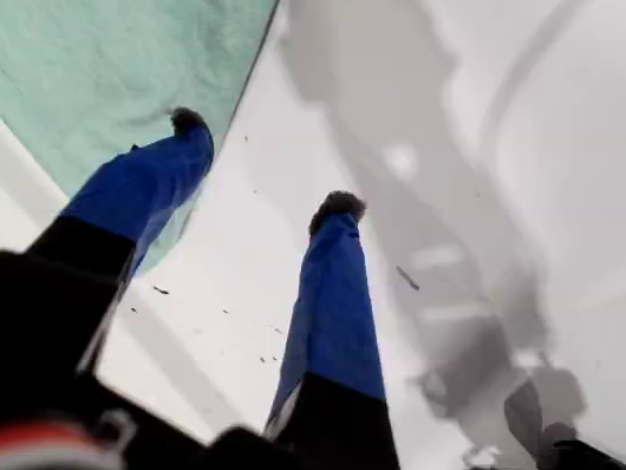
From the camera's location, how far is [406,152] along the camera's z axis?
0.240 m

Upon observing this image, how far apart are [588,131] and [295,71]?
11.7cm

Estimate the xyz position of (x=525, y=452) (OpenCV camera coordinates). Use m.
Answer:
(0.105, 0.108, 0.287)

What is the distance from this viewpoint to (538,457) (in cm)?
28.5

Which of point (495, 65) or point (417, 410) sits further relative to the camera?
point (417, 410)

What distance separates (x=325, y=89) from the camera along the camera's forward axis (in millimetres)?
243

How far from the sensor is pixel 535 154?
0.223m

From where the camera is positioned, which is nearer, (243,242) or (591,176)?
(591,176)

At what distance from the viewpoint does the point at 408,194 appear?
0.248 m

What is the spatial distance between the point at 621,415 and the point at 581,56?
0.523 feet

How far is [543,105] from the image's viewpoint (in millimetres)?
215

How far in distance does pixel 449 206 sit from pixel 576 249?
53 mm

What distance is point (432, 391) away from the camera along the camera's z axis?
29.0cm

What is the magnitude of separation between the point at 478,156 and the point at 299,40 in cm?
8.7

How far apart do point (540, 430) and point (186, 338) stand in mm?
205

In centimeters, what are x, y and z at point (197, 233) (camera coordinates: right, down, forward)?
(-6.2, -0.1, 31.4)

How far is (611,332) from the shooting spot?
24.4cm

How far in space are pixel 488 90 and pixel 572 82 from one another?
0.093ft

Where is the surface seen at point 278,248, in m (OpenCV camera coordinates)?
(-0.018, 0.007, 0.293)

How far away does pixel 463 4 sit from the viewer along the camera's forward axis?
20.9cm
